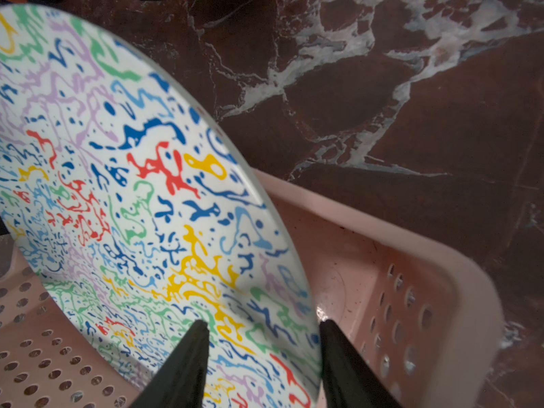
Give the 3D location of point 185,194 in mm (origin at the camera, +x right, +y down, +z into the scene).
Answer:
(-31, -3, 81)

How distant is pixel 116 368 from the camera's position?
191 millimetres

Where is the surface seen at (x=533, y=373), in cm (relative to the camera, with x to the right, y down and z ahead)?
(13.7, 8.3, 12.8)

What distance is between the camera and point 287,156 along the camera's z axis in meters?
0.17

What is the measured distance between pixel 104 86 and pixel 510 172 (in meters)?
0.19

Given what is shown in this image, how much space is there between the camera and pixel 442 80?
5.39 inches

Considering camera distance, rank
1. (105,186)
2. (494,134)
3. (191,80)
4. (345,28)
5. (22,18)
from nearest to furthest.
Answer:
(22,18) → (105,186) → (494,134) → (345,28) → (191,80)

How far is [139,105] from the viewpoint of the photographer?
2.78 inches

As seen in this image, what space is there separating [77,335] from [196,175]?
24.3cm

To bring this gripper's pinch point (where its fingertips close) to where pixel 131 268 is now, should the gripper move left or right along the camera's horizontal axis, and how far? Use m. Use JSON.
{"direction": "left", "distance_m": 0.075}

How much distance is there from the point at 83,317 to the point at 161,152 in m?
0.19

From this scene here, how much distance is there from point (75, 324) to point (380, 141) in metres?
0.28

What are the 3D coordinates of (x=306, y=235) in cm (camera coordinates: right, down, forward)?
(2.4, 2.0, 16.2)

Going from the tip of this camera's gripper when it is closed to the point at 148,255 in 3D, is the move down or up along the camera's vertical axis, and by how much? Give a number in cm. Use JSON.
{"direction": "up", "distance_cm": 2.6}

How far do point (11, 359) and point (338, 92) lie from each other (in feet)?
1.09

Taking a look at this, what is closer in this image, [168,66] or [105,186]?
[105,186]

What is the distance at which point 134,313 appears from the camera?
0.15 meters

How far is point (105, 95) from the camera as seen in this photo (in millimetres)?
74

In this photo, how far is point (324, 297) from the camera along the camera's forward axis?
6.24 inches

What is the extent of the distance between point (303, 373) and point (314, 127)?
13.1 cm

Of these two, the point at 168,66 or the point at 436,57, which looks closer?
the point at 436,57

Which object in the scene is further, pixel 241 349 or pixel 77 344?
pixel 77 344

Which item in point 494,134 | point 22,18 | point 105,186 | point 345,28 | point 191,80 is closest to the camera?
point 22,18

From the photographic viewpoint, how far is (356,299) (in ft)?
0.50

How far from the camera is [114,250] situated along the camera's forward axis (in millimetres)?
126

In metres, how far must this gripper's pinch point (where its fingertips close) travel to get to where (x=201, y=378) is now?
0.03

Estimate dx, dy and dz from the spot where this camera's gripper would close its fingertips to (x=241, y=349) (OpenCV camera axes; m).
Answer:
(-0.010, 0.012, 0.008)
